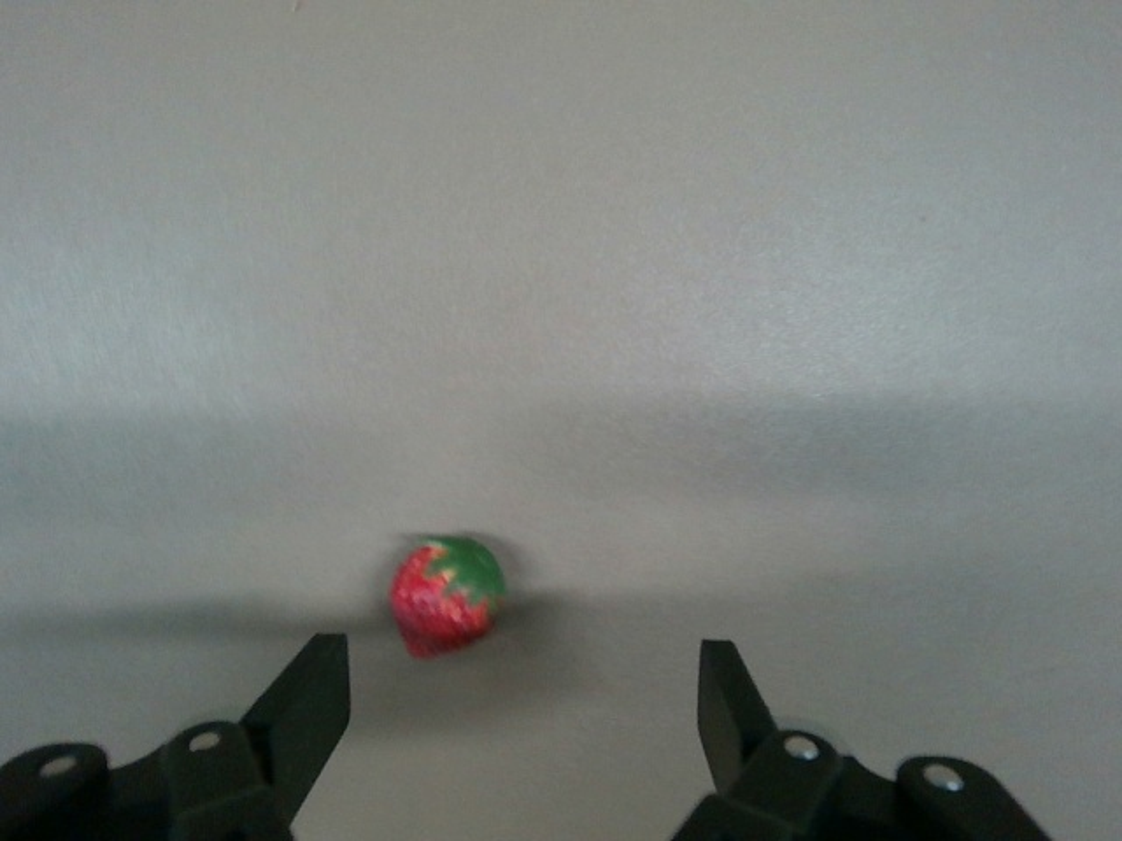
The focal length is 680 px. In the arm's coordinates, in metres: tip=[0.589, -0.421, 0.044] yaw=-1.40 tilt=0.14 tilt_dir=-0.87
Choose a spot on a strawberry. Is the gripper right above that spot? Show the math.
Strawberry: at (449, 587)
Going straight down, the gripper lands at: (515, 627)
Offset right in the picture ≈ -0.019 m
Offset up in the picture ≈ 0.018 m
Picture right, in the arm's axes = (cos(yaw), sin(yaw)) = (cos(-1.40), sin(-1.40)) = (0.170, -0.985)
Picture up, in the arm's axes = (-sin(yaw), cos(yaw)) = (0.985, 0.170)
Move = offset right × picture right + offset up × picture up = -0.019 × (0.170, -0.985) + 0.018 × (0.985, 0.170) = (0.014, 0.022) m
Goal = tip + move = (0.589, -0.421) + (0.014, 0.022) = (0.603, -0.399) m
Length of the move = √(0.014² + 0.022²) = 0.026 m
Lined up (within 0.02 m)? 0.026 ≥ 0.02, so no
